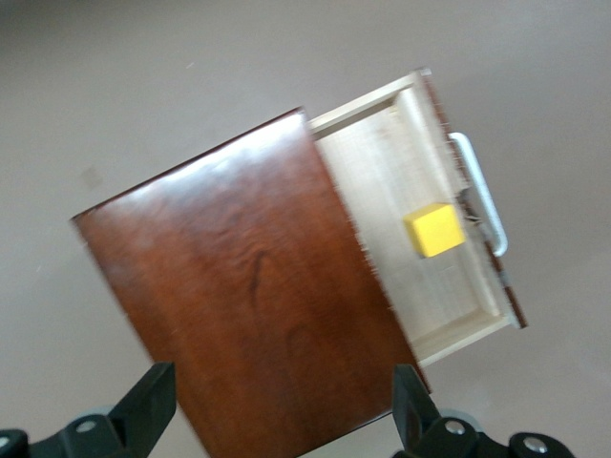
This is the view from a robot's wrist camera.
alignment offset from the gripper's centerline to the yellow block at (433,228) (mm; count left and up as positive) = [-157, 44]
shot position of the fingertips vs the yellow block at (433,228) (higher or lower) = lower
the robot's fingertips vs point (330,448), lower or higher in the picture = higher
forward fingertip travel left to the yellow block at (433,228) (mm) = 274
